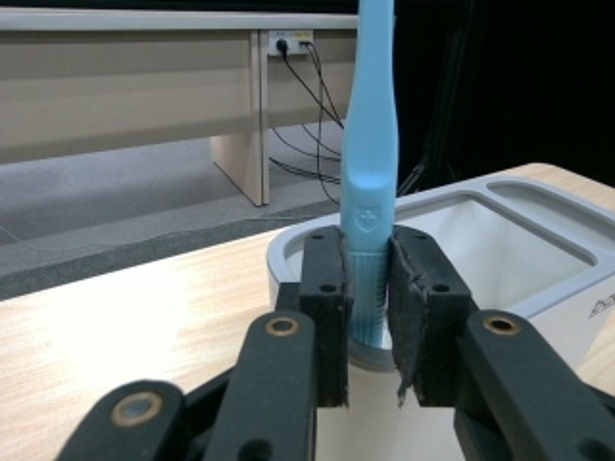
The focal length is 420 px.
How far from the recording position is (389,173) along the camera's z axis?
93mm

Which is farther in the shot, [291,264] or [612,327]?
[612,327]

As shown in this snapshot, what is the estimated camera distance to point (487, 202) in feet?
0.622

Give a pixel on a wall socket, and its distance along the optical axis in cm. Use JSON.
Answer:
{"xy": [293, 41], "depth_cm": 133.8}

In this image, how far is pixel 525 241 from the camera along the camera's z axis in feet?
0.578

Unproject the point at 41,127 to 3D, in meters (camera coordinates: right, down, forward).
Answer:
(-0.746, -0.289, 1.213)

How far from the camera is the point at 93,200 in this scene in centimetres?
173.5

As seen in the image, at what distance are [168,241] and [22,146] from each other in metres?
0.506

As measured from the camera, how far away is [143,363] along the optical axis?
0.795ft

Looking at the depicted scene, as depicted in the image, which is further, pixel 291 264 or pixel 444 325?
pixel 291 264

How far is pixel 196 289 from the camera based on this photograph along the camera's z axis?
300 millimetres

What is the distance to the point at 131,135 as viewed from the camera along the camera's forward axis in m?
1.320

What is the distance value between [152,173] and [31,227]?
21.78 inches

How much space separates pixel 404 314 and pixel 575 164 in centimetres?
118.9

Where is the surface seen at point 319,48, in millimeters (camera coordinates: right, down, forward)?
(44, -612, 1404)

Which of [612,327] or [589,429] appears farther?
[612,327]

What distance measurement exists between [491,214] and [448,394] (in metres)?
0.132

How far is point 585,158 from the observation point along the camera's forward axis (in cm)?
101.8
